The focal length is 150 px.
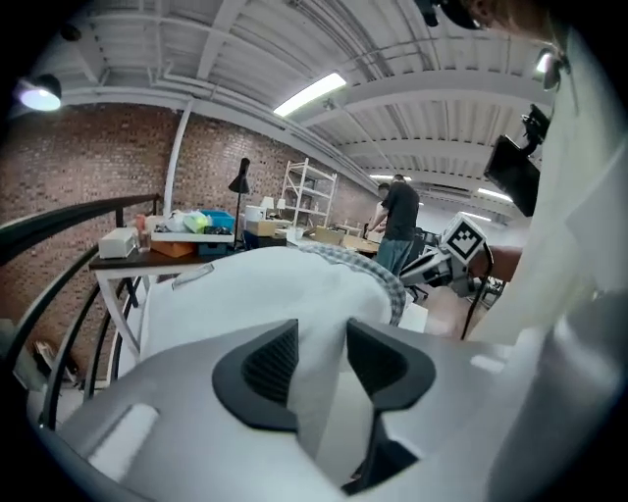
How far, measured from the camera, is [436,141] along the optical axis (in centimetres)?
206.1

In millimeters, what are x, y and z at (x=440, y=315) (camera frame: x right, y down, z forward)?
(1913, 1074, 1833)

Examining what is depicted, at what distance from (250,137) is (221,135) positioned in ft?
1.834

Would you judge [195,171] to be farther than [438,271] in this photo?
Yes

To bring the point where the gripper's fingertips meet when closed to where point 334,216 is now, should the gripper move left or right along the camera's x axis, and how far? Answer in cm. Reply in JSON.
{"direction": "right", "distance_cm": 49.0}

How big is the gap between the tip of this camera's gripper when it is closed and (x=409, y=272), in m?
0.288

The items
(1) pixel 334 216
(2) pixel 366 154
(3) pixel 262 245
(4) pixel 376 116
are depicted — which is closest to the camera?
(3) pixel 262 245

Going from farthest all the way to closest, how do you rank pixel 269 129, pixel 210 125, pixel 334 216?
pixel 334 216, pixel 269 129, pixel 210 125

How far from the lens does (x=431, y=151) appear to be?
7.219ft

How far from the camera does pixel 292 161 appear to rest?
3095 mm

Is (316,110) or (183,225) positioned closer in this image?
(183,225)

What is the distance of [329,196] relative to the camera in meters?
3.355

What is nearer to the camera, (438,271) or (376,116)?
(438,271)

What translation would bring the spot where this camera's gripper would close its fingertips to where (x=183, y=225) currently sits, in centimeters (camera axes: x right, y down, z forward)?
(-66.4, -15.6, 46.1)

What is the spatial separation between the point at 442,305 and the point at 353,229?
3191 millimetres

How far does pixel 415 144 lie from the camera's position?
2372 millimetres

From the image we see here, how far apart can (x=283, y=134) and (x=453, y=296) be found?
5.135 m

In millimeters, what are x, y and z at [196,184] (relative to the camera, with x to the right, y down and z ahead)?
(-2040, -1050, 1978)

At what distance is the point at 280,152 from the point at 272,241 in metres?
2.840

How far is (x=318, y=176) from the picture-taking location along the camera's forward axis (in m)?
3.304

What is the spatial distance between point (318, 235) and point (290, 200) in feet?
7.541

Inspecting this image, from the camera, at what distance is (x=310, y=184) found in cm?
365.6

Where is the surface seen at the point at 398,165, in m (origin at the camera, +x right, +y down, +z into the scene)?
(2.448, -2.504, 3.873)

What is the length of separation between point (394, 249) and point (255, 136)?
121.70 inches

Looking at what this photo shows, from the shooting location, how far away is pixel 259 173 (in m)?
2.684

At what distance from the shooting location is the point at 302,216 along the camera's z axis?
3763mm
